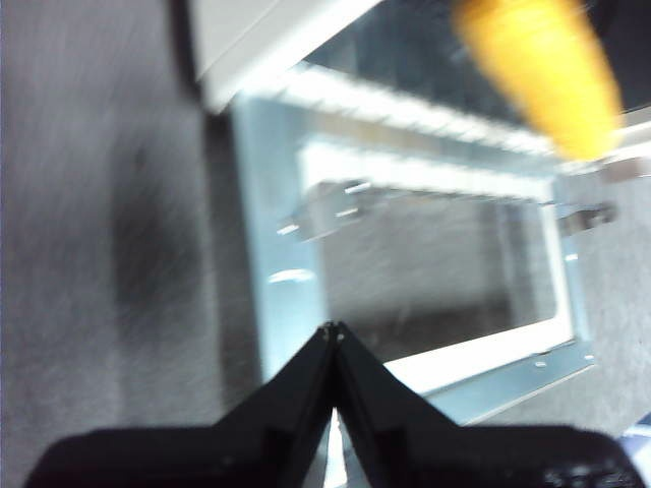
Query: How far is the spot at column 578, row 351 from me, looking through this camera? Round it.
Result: 13 in
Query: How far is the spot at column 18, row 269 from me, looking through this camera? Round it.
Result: 6 in
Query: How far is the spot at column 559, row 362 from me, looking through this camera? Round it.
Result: 13 in
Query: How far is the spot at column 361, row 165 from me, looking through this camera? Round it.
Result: 10 in
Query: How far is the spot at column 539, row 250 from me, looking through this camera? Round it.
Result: 16 in
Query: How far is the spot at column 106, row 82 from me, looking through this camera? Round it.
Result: 8 in
